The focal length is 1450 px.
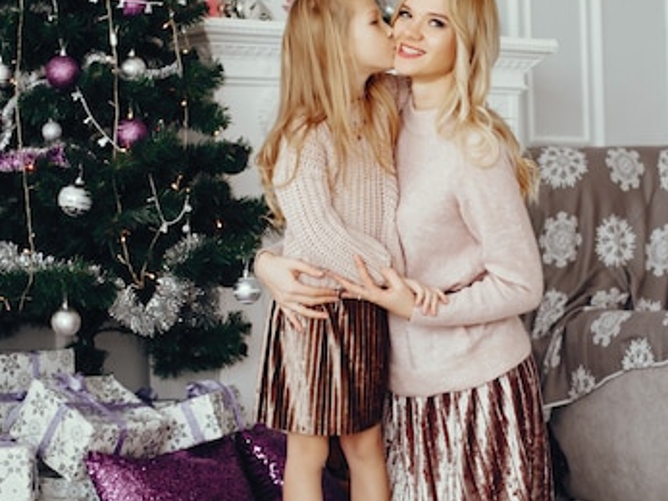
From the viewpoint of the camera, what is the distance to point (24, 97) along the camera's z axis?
122 inches

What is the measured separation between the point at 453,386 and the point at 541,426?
0.20 metres

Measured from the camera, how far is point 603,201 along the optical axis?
12.5ft

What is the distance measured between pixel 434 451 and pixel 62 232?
1.01 metres

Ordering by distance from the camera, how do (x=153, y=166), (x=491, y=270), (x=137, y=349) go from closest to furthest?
(x=491, y=270) < (x=153, y=166) < (x=137, y=349)

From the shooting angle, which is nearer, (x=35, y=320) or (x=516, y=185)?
(x=516, y=185)

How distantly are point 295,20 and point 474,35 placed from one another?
32cm

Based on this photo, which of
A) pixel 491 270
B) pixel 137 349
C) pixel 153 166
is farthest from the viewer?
pixel 137 349

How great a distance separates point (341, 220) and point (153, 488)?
2.15 feet

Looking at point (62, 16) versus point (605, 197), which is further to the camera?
point (605, 197)

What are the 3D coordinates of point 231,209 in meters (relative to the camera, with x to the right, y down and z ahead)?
(-0.23, -0.09, 3.29)

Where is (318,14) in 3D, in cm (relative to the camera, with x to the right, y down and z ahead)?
(-3, -42, 256)

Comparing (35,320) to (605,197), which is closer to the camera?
(35,320)

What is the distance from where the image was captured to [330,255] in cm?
253

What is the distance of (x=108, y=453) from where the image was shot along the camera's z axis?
2.83 m

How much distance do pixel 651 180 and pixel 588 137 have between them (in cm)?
93

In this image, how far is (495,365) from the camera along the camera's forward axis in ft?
8.64

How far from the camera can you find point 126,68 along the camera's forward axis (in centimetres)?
316

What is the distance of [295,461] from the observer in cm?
261

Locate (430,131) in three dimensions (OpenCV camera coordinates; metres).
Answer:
(0.18, -0.22, 2.64)

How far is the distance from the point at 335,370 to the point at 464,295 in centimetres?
26

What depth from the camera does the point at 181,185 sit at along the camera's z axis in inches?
127

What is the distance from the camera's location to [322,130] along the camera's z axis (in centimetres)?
256
